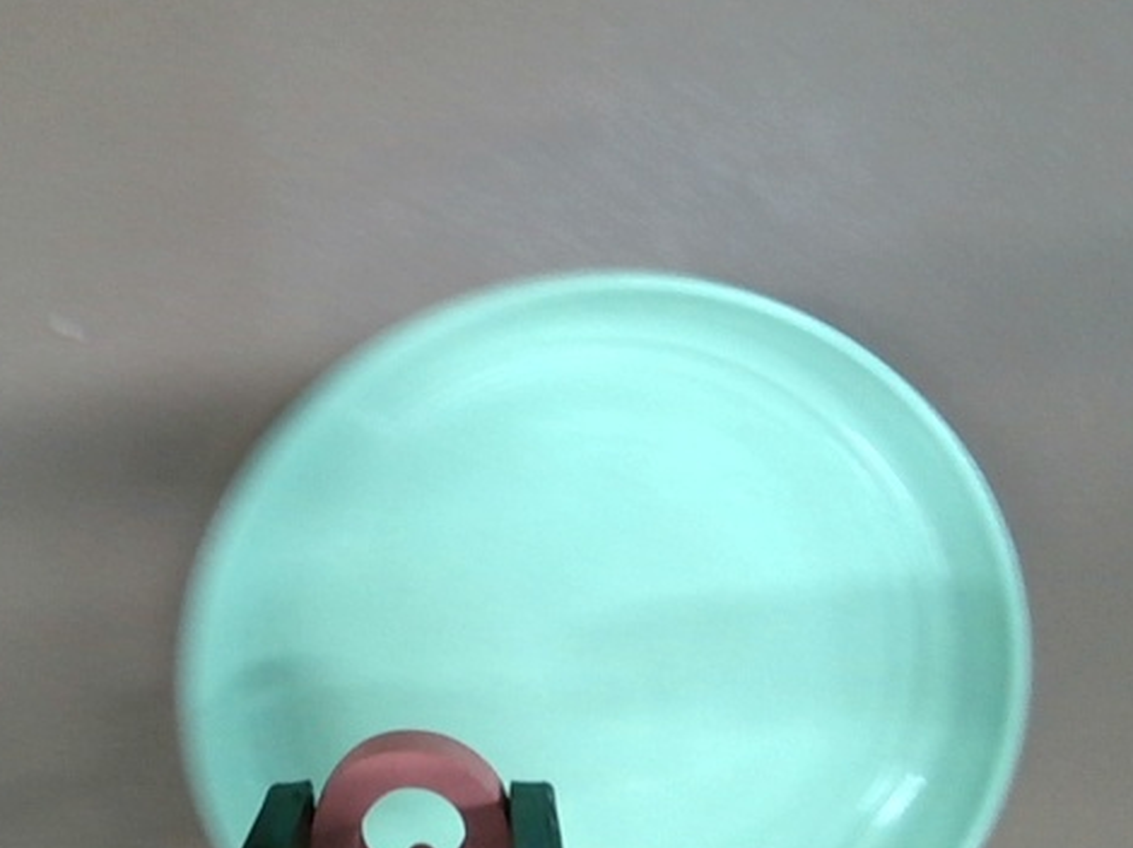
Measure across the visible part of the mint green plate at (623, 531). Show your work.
Real size ≈ 19.2 cm
Edges: (215, 524), (1027, 668)
Size in pixels = √((1027 - 215)² + (668 - 524)²) = 825 px
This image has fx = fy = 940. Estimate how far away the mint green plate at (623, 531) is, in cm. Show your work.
Distance = focal length × real size / size in pixels = 940 × 19.2 / 825 = 21.9 cm
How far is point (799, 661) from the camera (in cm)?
24.0
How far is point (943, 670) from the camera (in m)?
0.234
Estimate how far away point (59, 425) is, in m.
0.228
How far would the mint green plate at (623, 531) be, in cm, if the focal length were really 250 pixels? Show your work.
Distance = focal length × real size / size in pixels = 250 × 19.2 / 825 = 5.8 cm
